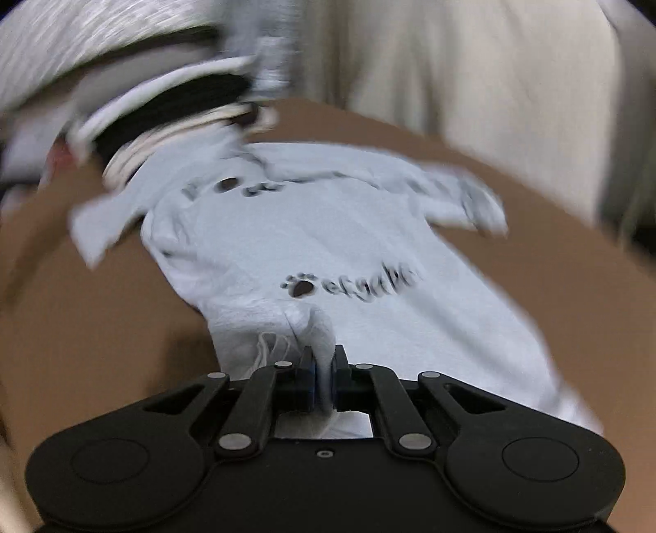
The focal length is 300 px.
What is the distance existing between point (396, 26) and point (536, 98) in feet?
1.51

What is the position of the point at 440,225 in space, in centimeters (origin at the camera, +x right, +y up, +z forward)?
(14.6, 6.9, 33.4)

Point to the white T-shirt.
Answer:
[328,245]

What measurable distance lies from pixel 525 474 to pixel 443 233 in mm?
319

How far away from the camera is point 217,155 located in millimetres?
461

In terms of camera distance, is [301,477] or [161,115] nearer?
[301,477]

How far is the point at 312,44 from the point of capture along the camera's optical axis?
92.1cm

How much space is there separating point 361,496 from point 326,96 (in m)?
1.32

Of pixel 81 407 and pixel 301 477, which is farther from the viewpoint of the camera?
pixel 81 407

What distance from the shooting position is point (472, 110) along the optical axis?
0.57 metres

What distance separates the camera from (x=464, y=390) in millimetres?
79

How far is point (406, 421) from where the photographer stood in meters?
0.06

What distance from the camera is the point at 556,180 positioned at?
0.52 m

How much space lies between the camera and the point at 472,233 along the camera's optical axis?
0.33m

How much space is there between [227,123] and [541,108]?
690mm

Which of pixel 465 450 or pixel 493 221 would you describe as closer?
pixel 465 450

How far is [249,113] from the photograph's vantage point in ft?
1.67

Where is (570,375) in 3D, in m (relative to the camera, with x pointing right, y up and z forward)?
(0.236, -0.084, 0.201)
